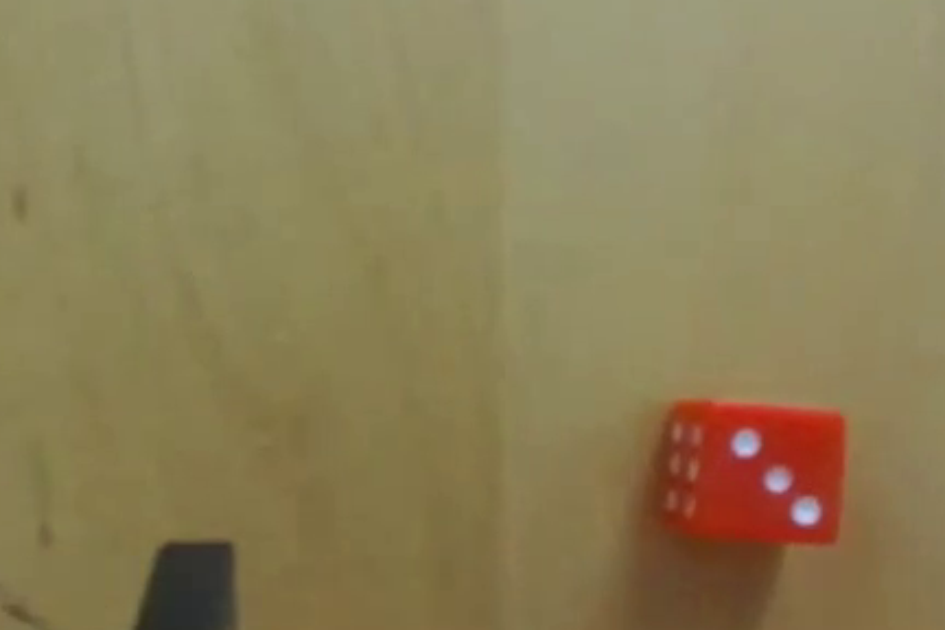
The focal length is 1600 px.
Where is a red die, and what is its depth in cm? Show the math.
Position in the image: (753, 458)
Edge pixels: (660, 466), (843, 480)
Span in the image = sqrt((843 - 660)^2 + (480 - 466)^2) = 184 px
Real span ≈ 2.0 cm
Depth = focal length * real span / span in the image = 1600 * 2.0 / 184 = 17.4 cm
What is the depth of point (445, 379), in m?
0.185
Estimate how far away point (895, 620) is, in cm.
19.0
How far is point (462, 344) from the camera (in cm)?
18.5
